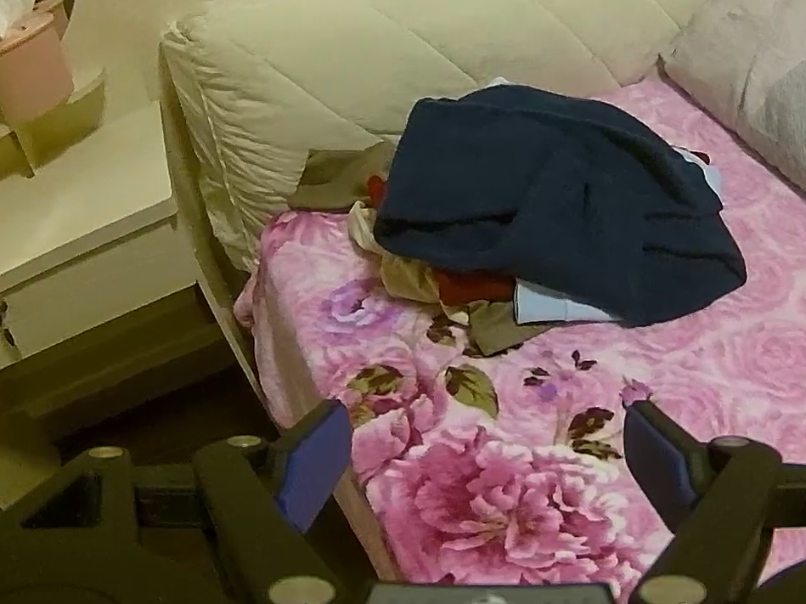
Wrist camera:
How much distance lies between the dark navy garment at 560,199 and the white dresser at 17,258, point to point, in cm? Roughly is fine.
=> Approximately 71 centimetres
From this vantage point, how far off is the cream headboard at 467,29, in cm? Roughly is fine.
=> Approximately 95 centimetres
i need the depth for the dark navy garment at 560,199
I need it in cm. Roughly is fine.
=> Approximately 72 centimetres
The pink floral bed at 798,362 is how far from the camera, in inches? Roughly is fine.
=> Approximately 26 inches
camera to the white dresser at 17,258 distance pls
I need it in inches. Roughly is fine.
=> Approximately 26 inches
